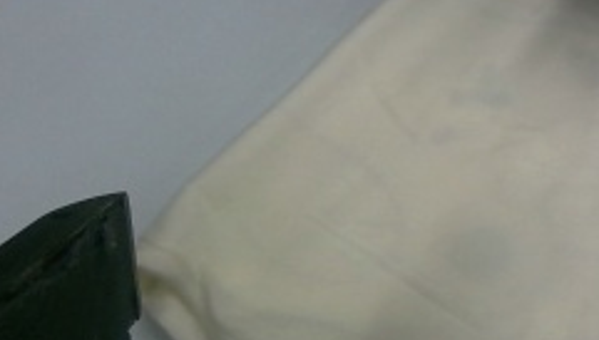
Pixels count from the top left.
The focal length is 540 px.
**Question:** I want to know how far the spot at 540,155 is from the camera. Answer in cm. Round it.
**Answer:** 21 centimeters or so.

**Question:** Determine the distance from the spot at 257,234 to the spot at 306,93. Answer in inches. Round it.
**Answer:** My estimate is 3 inches.

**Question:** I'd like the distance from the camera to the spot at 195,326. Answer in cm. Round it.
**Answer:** The spot at 195,326 sits about 17 centimeters away.

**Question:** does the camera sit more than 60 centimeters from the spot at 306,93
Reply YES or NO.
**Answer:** NO

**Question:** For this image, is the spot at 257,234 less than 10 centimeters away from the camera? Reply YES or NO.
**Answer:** NO

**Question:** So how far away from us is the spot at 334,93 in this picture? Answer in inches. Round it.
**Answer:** It's 9 inches away.

